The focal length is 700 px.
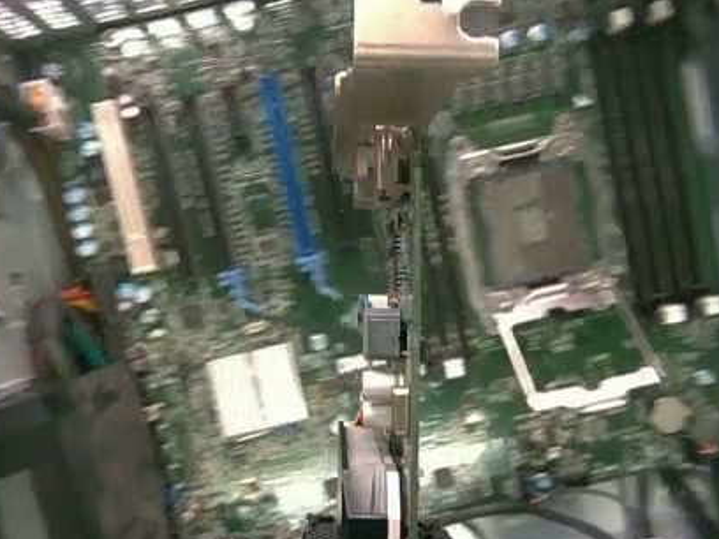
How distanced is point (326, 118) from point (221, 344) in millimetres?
128

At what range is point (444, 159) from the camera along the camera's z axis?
36.2cm

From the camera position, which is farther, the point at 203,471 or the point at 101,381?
the point at 203,471

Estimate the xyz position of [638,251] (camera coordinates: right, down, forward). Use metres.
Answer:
(0.145, -0.009, 0.364)

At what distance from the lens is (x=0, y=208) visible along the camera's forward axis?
300 mm

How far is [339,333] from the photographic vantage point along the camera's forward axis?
0.361 m

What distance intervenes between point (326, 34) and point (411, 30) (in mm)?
262

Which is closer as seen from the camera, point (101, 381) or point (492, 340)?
point (101, 381)

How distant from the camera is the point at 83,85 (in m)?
0.356

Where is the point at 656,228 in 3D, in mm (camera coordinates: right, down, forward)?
(154, -21, 365)

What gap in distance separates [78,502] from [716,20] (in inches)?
13.73

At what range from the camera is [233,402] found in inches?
13.94

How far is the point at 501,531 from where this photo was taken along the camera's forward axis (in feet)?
1.234

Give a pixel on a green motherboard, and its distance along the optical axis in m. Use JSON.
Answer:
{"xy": [258, 236], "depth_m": 0.359}

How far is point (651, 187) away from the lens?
0.365 m

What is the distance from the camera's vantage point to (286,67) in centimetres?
36.0

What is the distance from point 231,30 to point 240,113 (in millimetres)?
42
